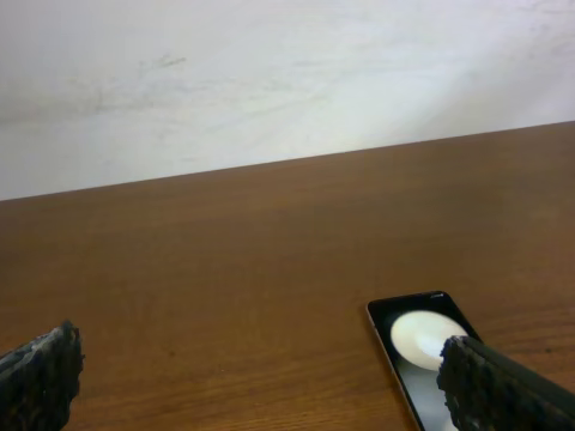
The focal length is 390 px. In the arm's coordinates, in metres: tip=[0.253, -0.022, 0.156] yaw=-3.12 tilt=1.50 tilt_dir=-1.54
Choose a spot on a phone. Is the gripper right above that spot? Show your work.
Phone: pixel (418, 319)
Spot straight below the gripper: below the image
Offset right in the image ≈ 0.100 m
Offset up in the image ≈ 0.158 m
Image right, in the arm's axes = (cos(yaw), sin(yaw)) = (cos(-3.12), sin(-3.12)) = (-1.000, -0.022)
Image up, in the arm's axes = (-sin(yaw), cos(yaw)) = (0.022, -1.000)
Move = offset right × image right + offset up × image up = 0.100 × (-1.000, -0.022) + 0.158 × (0.022, -1.000) = (-0.097, -0.160) m
Goal = tip + move = (0.253, -0.022) + (-0.097, -0.160) = (0.156, -0.182) m
Length of the move = √((-0.097)² + (-0.160)²) = 0.187 m
Lined up (within 0.02 m)? 0.187 ≥ 0.02, so no
